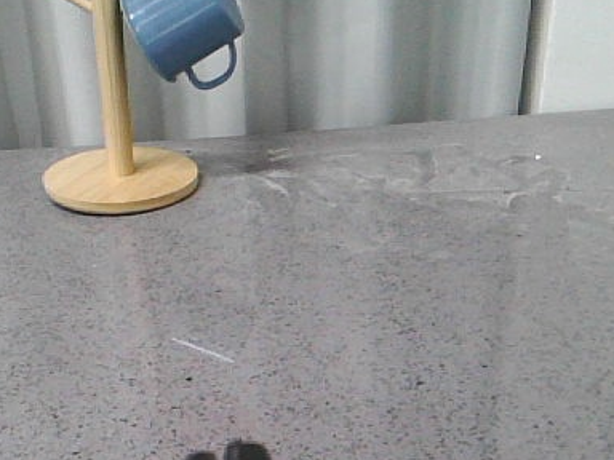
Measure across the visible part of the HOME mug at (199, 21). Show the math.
True span ≈ 7.8 cm
Endpoints: (146, 53), (235, 1)
Span in the image = √((235 − 146)² + (53 − 1)²) = 103 px
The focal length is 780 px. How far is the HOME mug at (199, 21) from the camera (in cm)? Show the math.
Depth = focal length × true span ÷ span in the image = 780 × 7.8 ÷ 103 = 59.1 cm
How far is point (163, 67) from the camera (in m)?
0.57
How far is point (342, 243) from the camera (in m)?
0.52
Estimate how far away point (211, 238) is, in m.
0.54
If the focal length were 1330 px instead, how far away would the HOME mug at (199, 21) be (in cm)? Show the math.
Depth = focal length × true span ÷ span in the image = 1330 × 7.8 ÷ 103 = 100.7 cm
